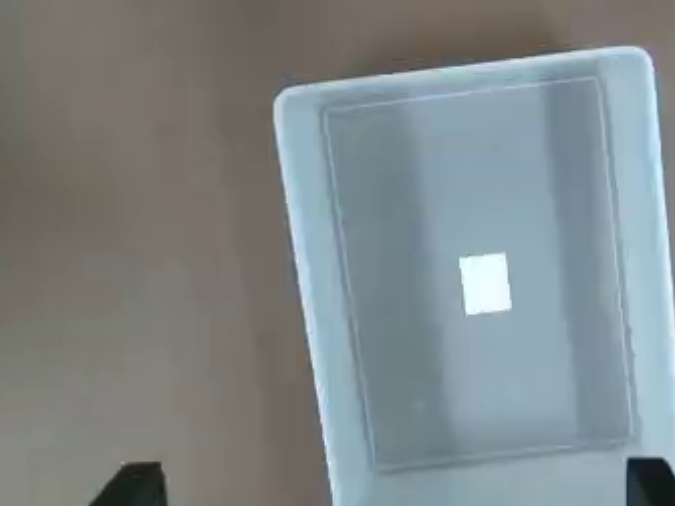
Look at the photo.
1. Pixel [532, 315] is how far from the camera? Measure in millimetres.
Approx. 596 mm.
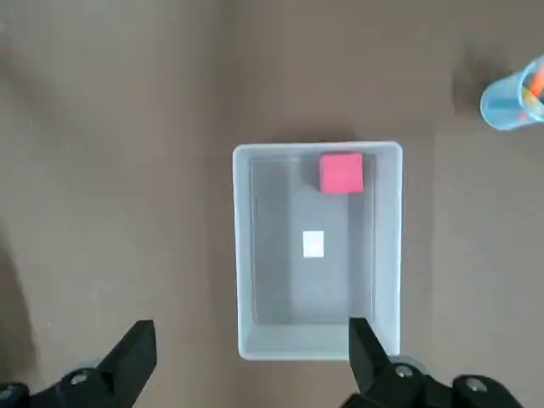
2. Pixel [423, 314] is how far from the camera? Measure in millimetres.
Approx. 575 mm.
